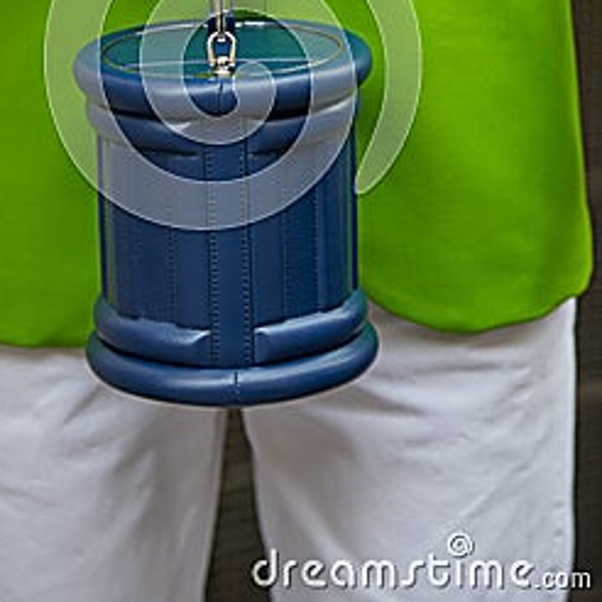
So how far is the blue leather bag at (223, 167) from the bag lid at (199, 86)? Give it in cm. Approx. 5.4 cm
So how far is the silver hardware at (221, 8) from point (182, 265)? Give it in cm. Approx. 15.3 cm
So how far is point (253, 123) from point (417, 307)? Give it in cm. Approx. 29.8 cm
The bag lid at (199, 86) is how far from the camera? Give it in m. Approx. 1.764 m
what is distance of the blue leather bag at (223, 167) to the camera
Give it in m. Approx. 1.787 m
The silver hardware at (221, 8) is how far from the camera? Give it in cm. Approx. 182.0 cm
